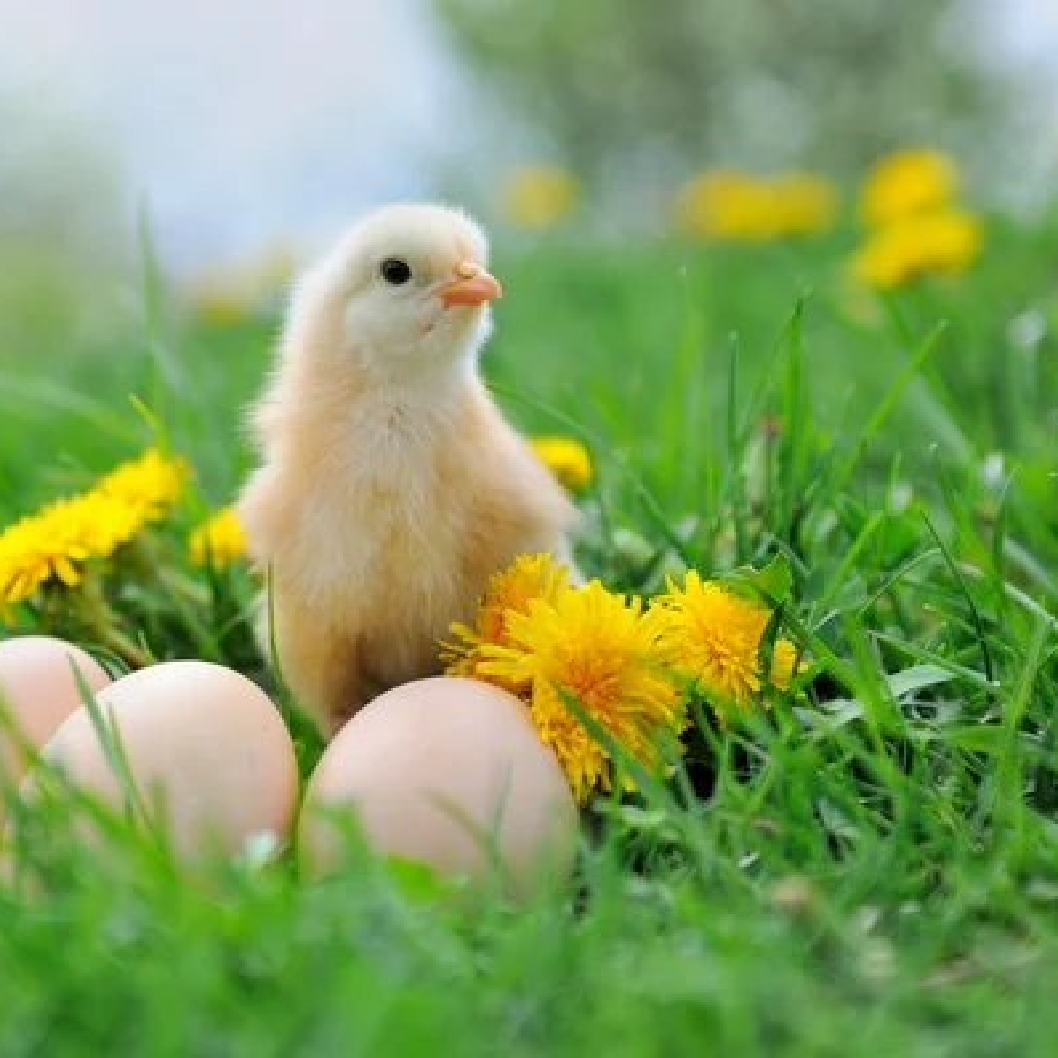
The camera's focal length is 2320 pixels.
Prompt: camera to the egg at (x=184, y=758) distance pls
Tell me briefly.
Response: 392 mm, roughly.

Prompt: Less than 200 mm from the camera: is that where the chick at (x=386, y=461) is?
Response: no

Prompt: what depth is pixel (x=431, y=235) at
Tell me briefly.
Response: Estimated at 426 mm.

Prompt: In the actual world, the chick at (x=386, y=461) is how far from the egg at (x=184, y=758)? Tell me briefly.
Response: Approximately 69 mm.

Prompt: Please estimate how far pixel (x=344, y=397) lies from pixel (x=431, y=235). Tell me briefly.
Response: Best guess: 34 mm.

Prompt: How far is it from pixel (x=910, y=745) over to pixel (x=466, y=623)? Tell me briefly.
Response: 84 mm

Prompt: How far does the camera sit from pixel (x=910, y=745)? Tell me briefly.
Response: I'd say 416 mm.

